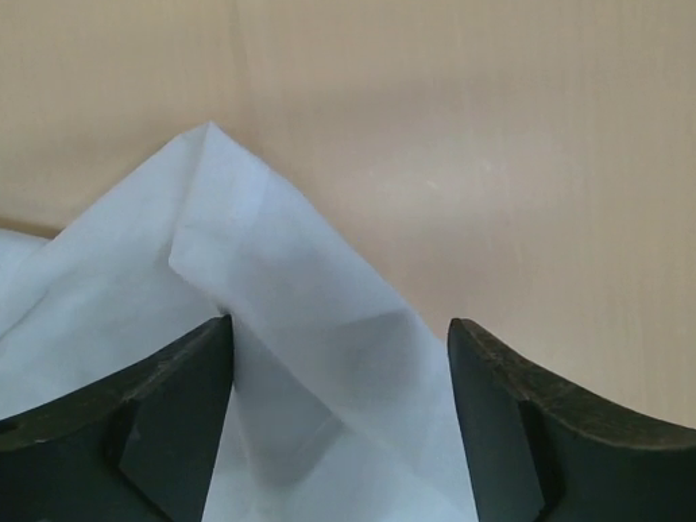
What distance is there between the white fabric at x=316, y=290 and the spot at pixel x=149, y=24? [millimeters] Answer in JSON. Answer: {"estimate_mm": 90}
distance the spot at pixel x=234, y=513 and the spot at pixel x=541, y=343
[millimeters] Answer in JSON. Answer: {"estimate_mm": 118}
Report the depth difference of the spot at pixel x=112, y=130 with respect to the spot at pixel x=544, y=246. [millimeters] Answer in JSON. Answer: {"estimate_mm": -33}
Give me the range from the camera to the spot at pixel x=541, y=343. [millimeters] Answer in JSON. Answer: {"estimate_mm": 187}
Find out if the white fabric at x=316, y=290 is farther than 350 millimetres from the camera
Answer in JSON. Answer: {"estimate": false}
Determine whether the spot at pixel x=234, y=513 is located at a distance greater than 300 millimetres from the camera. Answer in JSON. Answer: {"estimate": false}
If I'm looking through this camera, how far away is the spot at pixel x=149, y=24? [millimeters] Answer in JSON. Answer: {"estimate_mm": 152}
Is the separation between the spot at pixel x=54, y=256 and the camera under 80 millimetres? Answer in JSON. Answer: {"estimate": false}
